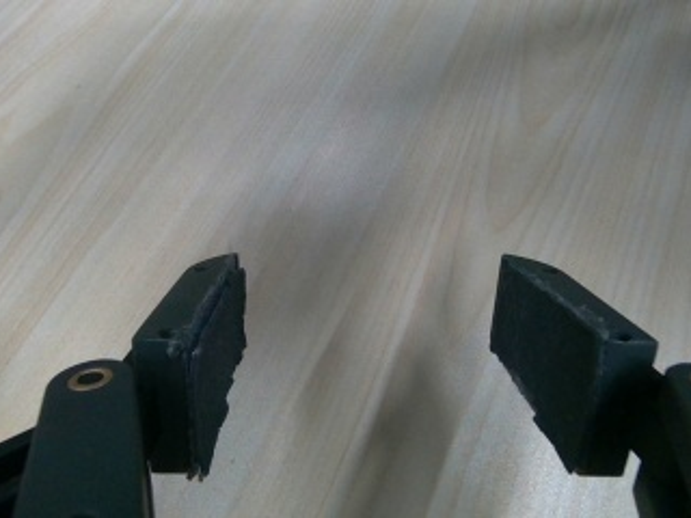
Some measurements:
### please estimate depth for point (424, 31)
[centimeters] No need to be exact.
I'd say 19 centimeters.

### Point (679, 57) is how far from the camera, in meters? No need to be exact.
I'd estimate 0.18 meters.

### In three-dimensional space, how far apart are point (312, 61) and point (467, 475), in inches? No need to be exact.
It's about 6 inches.

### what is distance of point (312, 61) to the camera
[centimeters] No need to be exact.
About 19 centimeters from the camera.

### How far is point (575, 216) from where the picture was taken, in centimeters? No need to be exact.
Roughly 15 centimeters.

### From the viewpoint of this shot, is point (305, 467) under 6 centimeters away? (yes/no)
no

